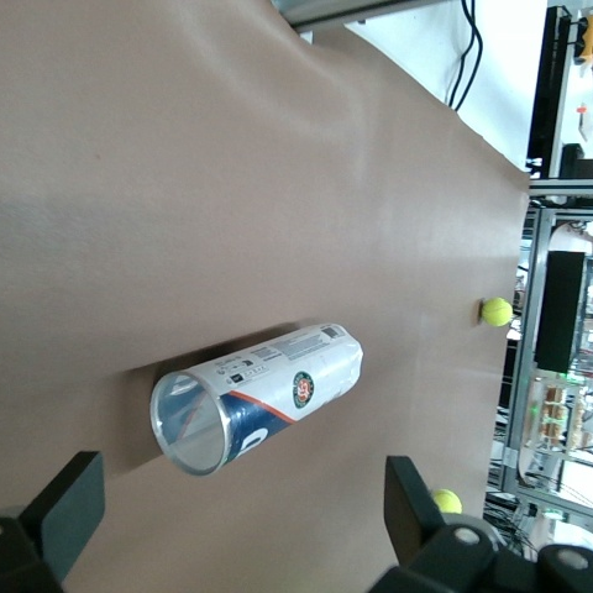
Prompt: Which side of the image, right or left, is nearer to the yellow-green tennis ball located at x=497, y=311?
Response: right

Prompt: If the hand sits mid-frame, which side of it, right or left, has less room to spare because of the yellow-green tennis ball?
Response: right

